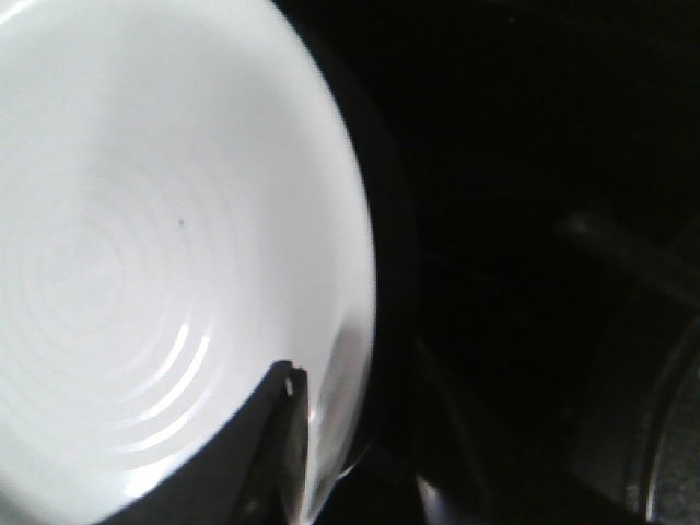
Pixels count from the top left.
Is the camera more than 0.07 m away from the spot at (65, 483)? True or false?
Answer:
True
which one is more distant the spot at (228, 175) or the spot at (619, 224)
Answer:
spot at (228, 175)
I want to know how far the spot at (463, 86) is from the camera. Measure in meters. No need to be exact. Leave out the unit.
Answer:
0.13
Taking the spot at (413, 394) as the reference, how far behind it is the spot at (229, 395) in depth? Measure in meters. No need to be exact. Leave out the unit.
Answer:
0.04
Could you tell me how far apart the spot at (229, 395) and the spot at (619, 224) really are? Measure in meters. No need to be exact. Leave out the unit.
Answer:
0.10
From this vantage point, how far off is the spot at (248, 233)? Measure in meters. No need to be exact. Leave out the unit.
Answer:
0.14
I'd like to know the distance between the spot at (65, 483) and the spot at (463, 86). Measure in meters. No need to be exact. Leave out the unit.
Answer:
0.16
